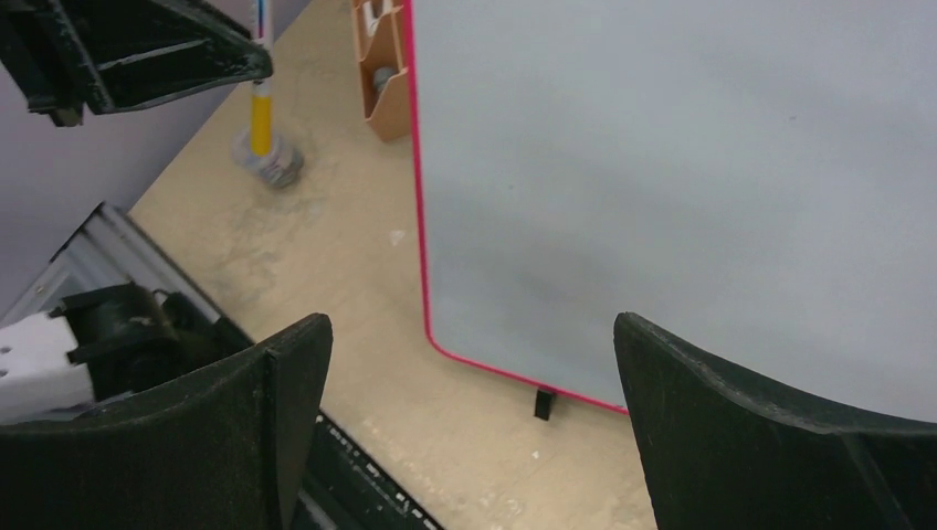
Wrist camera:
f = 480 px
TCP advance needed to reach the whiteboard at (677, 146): 12 cm
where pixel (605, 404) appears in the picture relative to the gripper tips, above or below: below
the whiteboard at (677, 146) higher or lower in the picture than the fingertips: higher
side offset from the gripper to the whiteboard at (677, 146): 11 cm to the right
